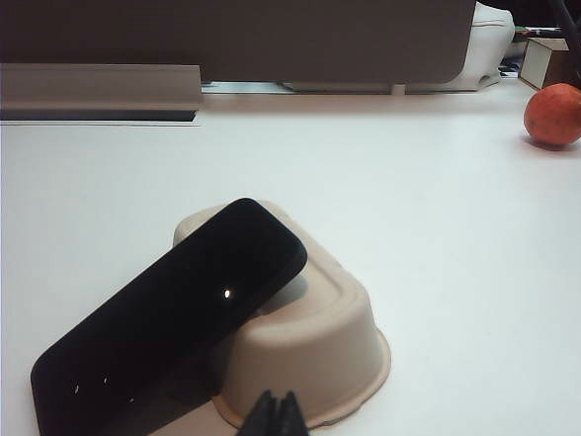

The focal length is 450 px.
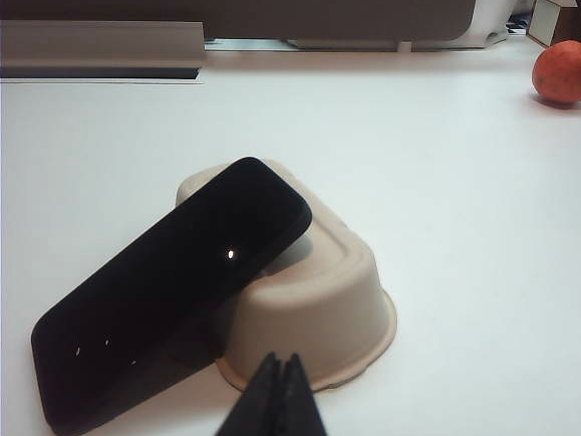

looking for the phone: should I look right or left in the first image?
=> left
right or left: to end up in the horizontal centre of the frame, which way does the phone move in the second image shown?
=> right
